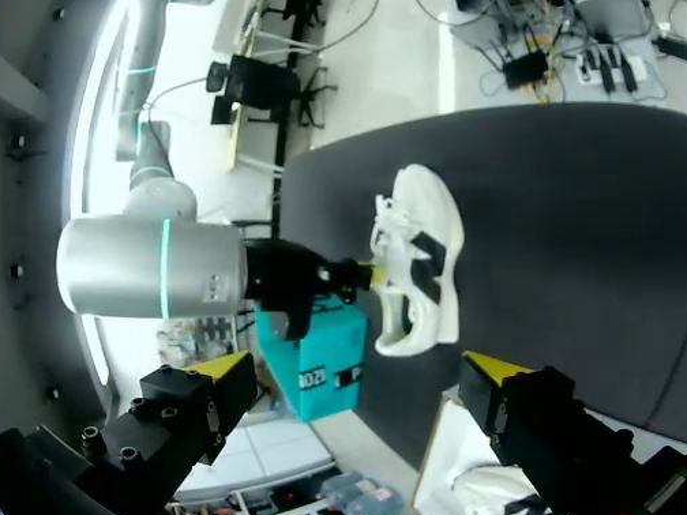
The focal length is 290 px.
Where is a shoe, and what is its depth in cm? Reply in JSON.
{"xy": [417, 236], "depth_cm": 40.4}
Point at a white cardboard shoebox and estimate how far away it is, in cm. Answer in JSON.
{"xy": [460, 447], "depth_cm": 38.1}
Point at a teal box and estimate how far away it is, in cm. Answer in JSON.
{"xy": [318, 369], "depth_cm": 57.8}
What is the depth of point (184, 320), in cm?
274.7
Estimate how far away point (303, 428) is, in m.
2.960
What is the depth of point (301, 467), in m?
2.359
